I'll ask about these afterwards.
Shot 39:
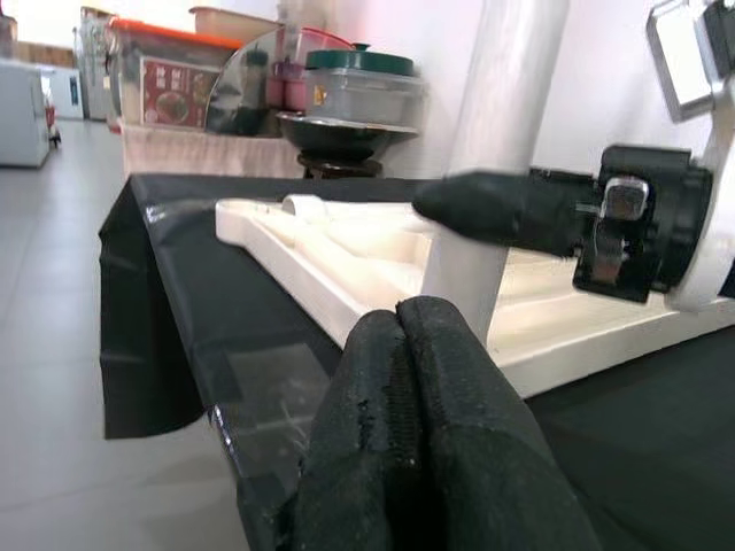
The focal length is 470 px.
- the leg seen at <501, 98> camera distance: 0.180 m
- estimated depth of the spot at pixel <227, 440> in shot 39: 0.222 m
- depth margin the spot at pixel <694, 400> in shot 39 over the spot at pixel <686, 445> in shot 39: 0.043 m
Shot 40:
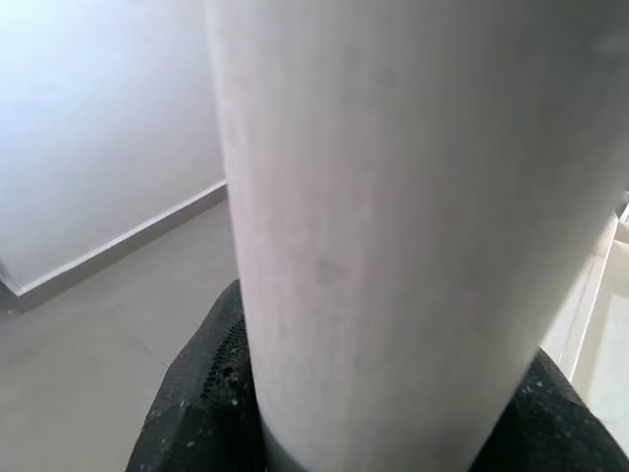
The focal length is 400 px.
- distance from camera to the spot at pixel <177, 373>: 0.063 m
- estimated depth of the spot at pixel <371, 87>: 0.040 m
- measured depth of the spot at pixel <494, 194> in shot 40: 0.045 m
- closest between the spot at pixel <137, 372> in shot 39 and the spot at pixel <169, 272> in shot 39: the spot at pixel <169, 272> in shot 39
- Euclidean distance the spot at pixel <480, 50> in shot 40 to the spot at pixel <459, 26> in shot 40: 0.003 m
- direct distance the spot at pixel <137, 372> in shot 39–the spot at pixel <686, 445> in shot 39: 0.816 m
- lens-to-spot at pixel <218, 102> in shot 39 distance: 1.215 m
